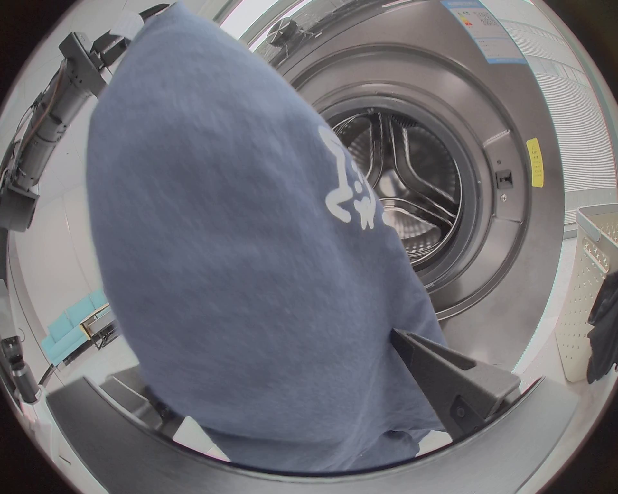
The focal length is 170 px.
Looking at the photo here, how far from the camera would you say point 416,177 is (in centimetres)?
38.8

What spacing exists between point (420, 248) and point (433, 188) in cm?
18.5

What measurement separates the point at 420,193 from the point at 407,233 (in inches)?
5.22

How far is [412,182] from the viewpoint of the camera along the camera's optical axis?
401 mm

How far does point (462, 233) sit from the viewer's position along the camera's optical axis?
0.171 meters

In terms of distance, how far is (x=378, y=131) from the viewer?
398 millimetres

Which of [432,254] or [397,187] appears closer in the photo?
[432,254]

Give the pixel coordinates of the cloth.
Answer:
(244,258)

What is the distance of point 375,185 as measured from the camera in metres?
0.466

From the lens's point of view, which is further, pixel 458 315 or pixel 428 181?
pixel 428 181

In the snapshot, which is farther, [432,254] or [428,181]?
[428,181]

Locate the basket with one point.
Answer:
(596,258)

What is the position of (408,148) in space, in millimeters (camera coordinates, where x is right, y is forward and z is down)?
(262, 371, -265)

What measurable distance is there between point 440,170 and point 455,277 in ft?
1.054

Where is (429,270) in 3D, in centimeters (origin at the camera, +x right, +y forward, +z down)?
(18.5, 22.7, 3.8)

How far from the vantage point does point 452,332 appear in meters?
0.219

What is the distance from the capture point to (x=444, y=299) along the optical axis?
217 millimetres

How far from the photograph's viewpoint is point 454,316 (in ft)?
0.687

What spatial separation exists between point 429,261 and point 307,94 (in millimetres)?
342
